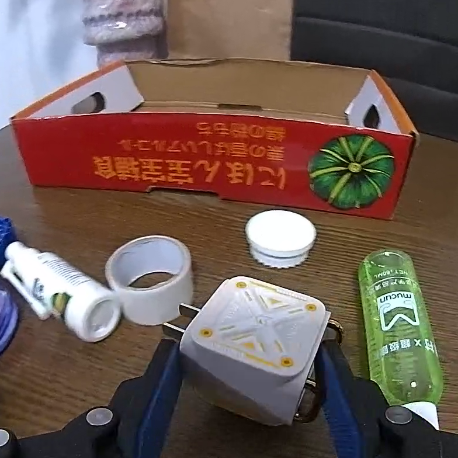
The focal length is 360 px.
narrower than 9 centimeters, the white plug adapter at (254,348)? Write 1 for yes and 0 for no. 1
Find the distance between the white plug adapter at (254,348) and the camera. 0.108 meters.
